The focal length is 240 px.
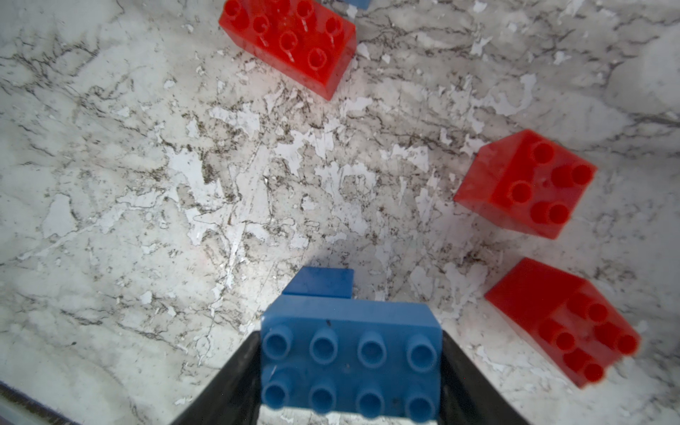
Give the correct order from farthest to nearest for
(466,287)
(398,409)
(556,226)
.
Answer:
1. (466,287)
2. (556,226)
3. (398,409)

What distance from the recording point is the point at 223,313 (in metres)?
0.15

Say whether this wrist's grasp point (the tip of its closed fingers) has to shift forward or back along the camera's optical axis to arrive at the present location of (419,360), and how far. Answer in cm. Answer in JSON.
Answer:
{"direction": "back", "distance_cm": 2.9}

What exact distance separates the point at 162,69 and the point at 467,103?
181 millimetres

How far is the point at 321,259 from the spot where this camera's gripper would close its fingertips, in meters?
0.06

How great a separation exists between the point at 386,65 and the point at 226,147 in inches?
4.07

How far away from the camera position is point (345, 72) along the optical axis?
137 millimetres

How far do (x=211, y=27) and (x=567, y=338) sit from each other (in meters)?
0.23

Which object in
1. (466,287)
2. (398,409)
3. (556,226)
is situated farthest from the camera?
(466,287)

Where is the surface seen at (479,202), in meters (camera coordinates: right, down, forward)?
(0.065, -0.004, 0.112)

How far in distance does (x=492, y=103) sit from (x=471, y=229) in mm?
66

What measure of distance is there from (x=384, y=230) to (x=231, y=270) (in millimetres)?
97

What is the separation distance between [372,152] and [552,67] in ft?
0.34

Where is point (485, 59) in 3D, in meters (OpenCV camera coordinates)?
(0.079, -0.078, 0.131)

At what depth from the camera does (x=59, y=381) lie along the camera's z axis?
16.1 centimetres

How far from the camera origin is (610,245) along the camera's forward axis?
0.432 ft

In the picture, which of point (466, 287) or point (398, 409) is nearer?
point (398, 409)

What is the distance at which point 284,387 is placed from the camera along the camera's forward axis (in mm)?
67

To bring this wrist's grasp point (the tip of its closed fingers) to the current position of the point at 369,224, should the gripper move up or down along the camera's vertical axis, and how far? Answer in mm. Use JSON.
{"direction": "up", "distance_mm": 43}

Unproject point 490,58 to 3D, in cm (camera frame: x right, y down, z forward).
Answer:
(8.1, -7.8, 13.0)

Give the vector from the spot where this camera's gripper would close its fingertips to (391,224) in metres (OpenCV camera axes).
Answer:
(0.028, -0.044, 0.044)

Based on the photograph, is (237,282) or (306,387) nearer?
(306,387)

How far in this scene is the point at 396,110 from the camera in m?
0.14

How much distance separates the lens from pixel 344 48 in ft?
0.39

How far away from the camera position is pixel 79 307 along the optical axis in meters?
0.16

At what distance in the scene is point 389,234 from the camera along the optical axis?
14.0 centimetres

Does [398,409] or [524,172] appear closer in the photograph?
[398,409]
